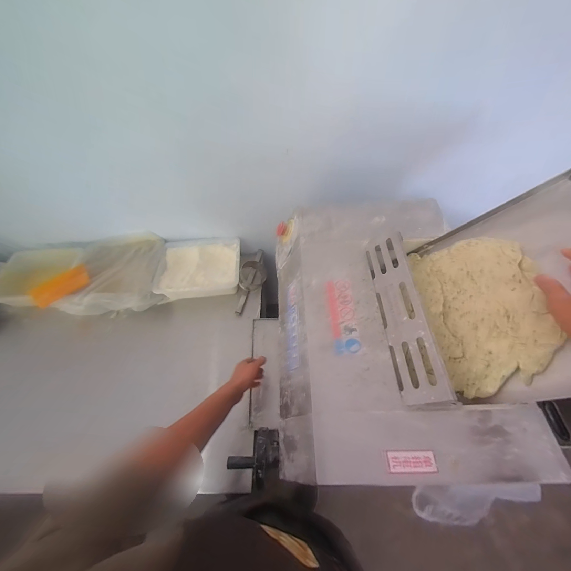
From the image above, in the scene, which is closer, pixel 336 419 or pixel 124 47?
pixel 336 419

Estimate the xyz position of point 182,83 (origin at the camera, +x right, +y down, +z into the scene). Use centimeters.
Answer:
(-34.9, -68.3, 86.9)

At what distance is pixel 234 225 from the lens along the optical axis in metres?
1.326

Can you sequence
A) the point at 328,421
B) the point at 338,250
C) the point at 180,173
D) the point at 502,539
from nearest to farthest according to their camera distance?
the point at 328,421, the point at 338,250, the point at 180,173, the point at 502,539

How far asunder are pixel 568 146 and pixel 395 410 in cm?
94.8

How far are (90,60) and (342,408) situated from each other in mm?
924

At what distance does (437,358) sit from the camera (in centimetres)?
39.6

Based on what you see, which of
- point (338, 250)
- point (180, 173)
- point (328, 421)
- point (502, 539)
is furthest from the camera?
point (502, 539)

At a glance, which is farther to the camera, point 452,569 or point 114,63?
point 452,569

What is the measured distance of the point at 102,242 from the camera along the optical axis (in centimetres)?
108.1

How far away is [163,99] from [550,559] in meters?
2.438

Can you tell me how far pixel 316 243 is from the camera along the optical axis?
0.588m

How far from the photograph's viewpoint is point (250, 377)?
2.088 feet

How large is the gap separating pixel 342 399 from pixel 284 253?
1.245ft

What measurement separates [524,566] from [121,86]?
2.404 metres

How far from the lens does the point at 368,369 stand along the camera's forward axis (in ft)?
1.432

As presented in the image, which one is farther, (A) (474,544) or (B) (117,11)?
(A) (474,544)

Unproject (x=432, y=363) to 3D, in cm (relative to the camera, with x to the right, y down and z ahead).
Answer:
(22.6, 12.0, 39.6)

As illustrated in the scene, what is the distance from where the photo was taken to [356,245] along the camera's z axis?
0.580m

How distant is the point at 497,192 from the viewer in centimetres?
83.8

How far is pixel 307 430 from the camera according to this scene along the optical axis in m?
0.412

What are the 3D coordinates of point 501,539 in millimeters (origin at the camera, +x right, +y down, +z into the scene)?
(992, 1168, 1183)

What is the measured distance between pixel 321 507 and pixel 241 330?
1.030m
